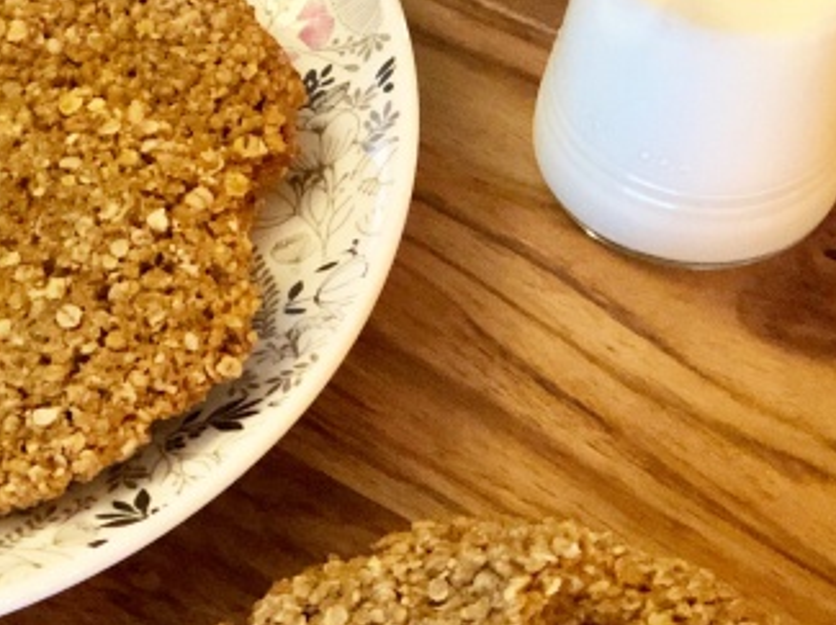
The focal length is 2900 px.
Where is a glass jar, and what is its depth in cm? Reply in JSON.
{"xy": [718, 19], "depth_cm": 54.1}
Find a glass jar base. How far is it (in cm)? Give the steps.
Location: (682, 263)
Opposite edges: (569, 219), (811, 235)
Span in pixels = sqrt((811 - 569)^2 + (235 - 219)^2) = 243 px
Real span: about 4.9 cm
Distance = focal length * real span / span in pixels = 2900 * 4.9 / 243 = 58.5 cm
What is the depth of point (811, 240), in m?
0.59
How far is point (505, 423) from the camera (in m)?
0.57
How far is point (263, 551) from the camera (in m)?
0.55
